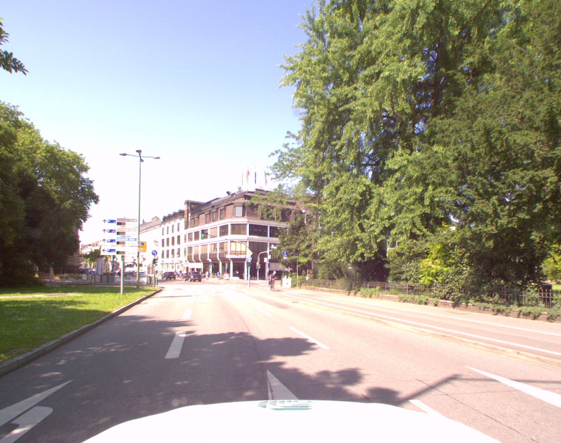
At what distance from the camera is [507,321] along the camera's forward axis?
10217 mm

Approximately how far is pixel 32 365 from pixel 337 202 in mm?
18037

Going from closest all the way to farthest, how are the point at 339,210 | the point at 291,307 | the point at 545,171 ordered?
the point at 545,171, the point at 291,307, the point at 339,210

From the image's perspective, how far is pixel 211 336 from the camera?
814cm

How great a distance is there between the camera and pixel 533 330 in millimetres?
8514

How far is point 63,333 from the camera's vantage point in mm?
8030

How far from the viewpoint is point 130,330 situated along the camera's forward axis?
9207mm

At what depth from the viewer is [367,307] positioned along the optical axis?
47.5 feet

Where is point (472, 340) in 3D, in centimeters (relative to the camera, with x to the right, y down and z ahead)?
(433, 263, 732)

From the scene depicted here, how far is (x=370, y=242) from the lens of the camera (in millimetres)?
19972

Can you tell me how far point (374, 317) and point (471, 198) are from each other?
191 inches

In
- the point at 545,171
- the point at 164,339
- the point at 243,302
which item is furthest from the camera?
the point at 243,302

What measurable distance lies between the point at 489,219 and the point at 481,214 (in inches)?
86.8

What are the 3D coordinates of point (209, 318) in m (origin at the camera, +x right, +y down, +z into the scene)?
(-2.49, 3.36, 11.56)

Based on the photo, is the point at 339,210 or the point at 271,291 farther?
the point at 271,291

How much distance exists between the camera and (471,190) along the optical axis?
430 inches

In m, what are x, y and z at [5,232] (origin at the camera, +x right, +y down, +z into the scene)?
(-16.39, 0.72, 20.41)

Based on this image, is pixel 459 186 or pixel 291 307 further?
pixel 291 307

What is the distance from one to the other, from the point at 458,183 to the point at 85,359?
1165 centimetres

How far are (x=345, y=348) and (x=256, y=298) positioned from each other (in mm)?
15603

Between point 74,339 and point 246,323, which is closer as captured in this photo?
point 74,339

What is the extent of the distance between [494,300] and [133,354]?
1259 cm

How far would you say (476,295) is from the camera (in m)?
13.1
